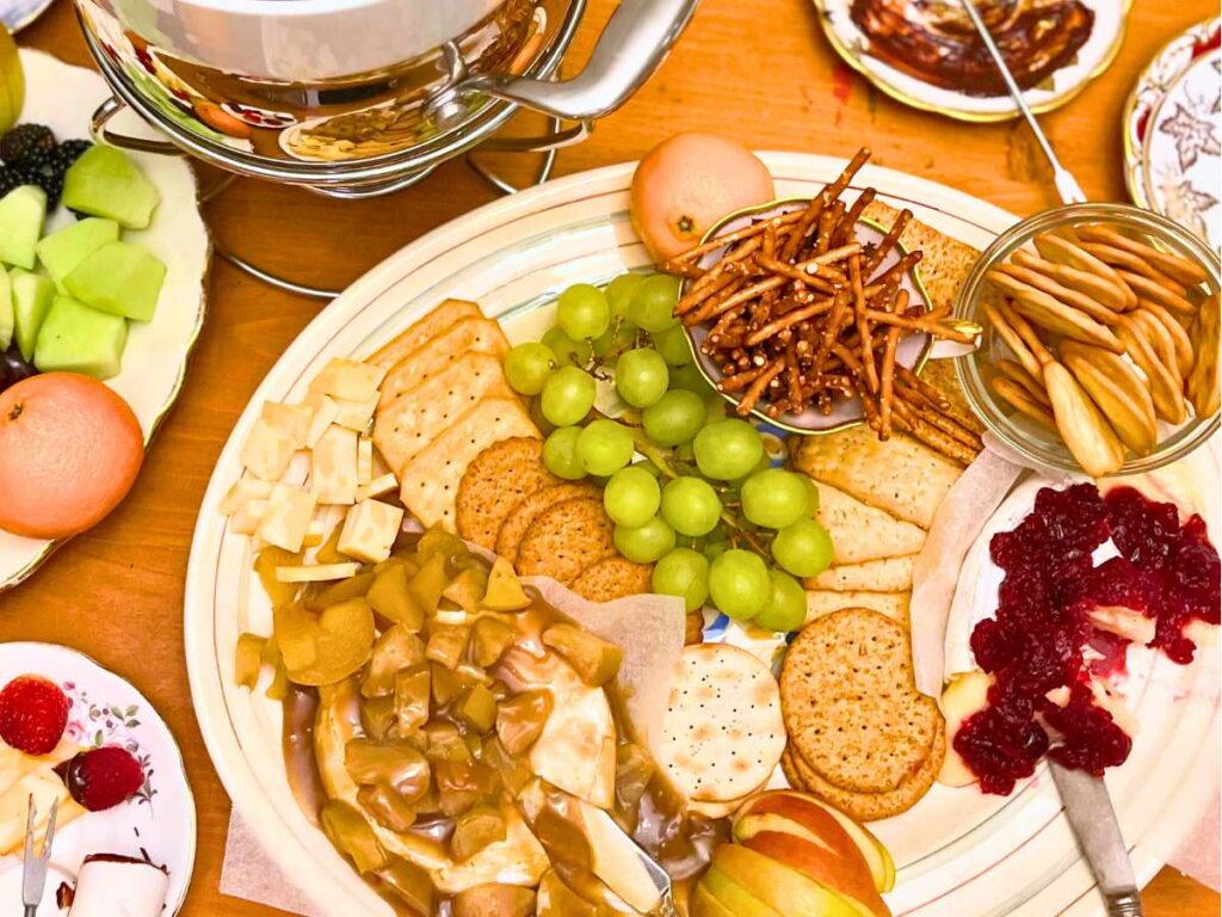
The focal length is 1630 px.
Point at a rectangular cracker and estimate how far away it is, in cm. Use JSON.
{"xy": [881, 471], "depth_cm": 66.8}
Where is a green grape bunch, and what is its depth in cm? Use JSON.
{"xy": [671, 456], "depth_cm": 66.7}
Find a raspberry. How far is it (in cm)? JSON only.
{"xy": [102, 776], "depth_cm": 63.2}
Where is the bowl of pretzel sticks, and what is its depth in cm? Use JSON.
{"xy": [822, 320], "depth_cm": 62.6}
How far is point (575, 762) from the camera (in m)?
0.627
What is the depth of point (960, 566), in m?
0.668
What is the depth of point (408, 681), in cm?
61.9
